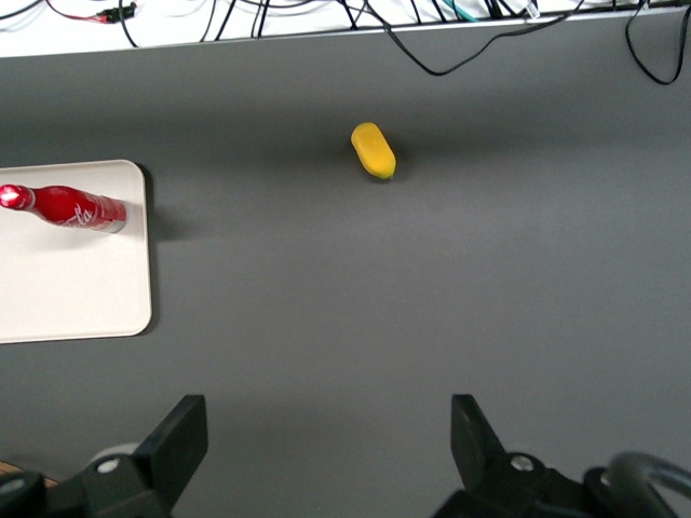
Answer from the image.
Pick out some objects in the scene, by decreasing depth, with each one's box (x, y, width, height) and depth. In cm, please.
1. white tray: [0, 160, 151, 183]; 63.5 cm
2. red bottle: [0, 185, 127, 48]; 50.9 cm

